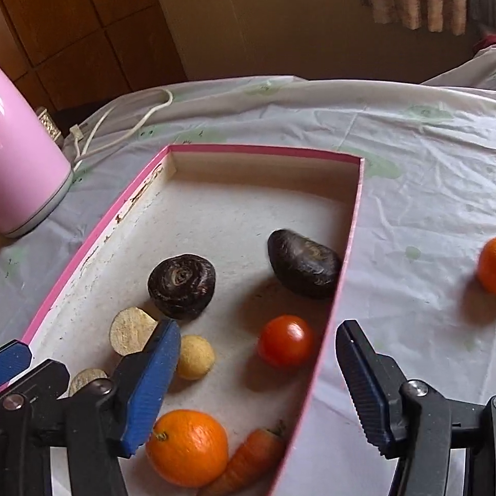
With +z pointing forward from the camera, does the pink cylinder at <4, 155> have the lesser z coordinate compared with the cherry tomato at <286, 338>?
no
Imagine a barrier running down the right edge of the frame. Which would be nearer to it sideways, the dark wrinkled round fruit at <181, 282> or the cherry tomato at <286, 338>?
the cherry tomato
In a horizontally flipped copy of this photo, which side of the pink cylinder at <4, 155> would the dark wrinkled round fruit at <181, 282> be on: right or left?
left
Sweeping the cherry tomato at <286, 338> away from the pink cylinder at <4, 155> means moving it which way in the image, left or right?
right
Applying a synthetic depth-of-field filter focused right near the lens, which would lose less detail, the dark wrinkled round fruit at <181, 282> or the pink cylinder at <4, 155>?
the dark wrinkled round fruit
